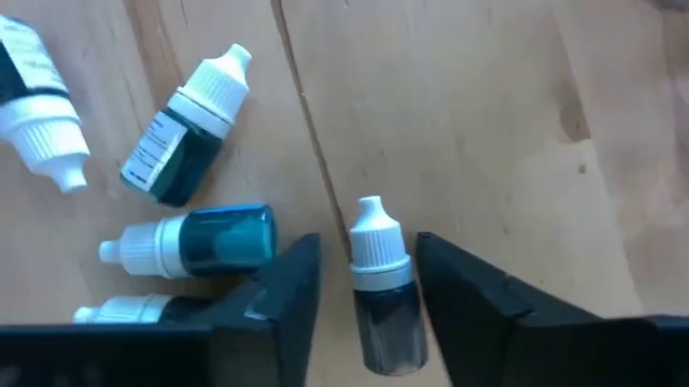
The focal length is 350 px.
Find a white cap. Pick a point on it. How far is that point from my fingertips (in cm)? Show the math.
Where the fingertips would meet: at (376, 253), depth ≈ 10.9 cm
White cap: at (39, 118), depth ≈ 9.0 cm
Forward = object depth − fingertip depth = 9.0 − 10.9 = -1.9 cm
Right of the fingertips ≈ -8.9 cm
Down from the fingertips ≈ -3.8 cm
Total distance = √(forward² + right² + down²) = √((-1.9)² + (-8.9)² + (-3.8)²) = 9.9 cm
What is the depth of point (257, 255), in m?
0.092
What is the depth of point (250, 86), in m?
0.106
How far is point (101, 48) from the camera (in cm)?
10.3
